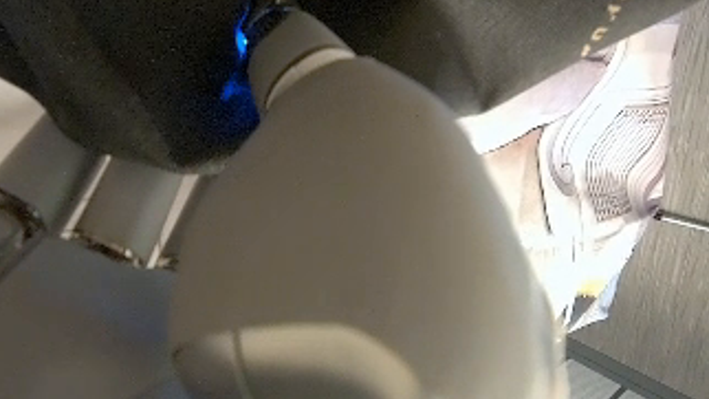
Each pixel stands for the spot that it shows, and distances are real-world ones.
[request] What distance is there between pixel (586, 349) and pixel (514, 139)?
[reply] 1.94 m.
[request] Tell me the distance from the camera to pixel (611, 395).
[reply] 2.16 m.
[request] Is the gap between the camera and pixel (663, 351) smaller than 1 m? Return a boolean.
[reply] False
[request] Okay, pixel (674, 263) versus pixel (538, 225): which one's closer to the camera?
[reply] Pixel (538, 225).
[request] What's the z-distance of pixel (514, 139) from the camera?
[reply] 0.72 m.
